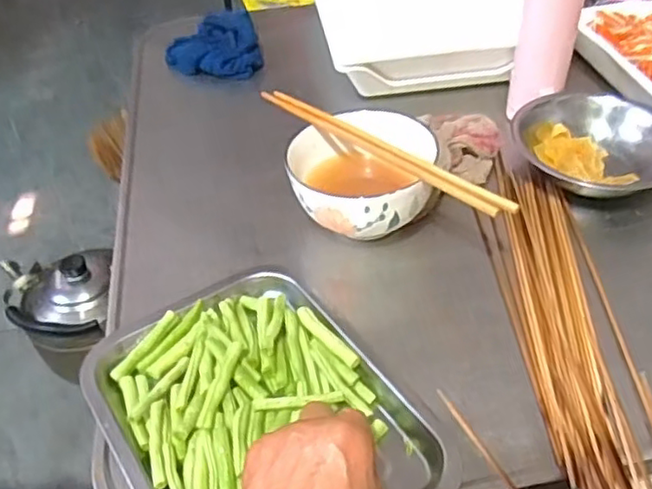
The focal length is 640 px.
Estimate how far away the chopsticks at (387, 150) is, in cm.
54.6
